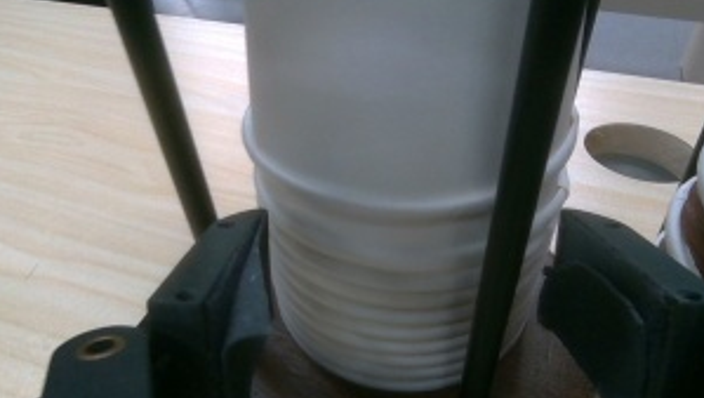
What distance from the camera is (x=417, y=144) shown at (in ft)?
0.29

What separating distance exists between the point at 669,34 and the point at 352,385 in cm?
212.2

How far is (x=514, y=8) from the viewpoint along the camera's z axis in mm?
78

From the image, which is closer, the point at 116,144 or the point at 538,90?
the point at 538,90

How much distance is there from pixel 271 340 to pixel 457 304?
2.15 inches

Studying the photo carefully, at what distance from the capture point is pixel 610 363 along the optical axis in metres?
0.08

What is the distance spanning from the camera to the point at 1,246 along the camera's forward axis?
194mm

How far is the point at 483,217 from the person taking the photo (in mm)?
97

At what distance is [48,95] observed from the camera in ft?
0.96

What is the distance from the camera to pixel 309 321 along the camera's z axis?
123 mm

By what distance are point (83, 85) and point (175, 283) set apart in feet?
0.91

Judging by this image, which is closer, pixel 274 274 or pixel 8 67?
pixel 274 274

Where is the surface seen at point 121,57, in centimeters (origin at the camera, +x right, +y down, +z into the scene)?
(-14.8, -9.1, 33.3)

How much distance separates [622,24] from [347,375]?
2.15 metres

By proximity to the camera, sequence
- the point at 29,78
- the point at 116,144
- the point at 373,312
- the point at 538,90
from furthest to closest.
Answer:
the point at 29,78, the point at 116,144, the point at 373,312, the point at 538,90

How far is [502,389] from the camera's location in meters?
0.12

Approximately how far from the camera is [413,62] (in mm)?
81

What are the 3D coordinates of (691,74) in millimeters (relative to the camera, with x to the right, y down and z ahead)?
(1014, -373, 1504)

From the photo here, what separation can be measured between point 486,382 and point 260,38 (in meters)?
0.08

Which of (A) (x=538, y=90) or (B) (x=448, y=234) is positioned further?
(B) (x=448, y=234)

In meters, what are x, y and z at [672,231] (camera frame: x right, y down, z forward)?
(0.056, 0.006, 0.088)

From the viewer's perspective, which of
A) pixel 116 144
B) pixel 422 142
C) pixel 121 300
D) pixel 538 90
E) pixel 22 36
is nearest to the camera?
pixel 538 90

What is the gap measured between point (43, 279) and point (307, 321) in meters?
0.11
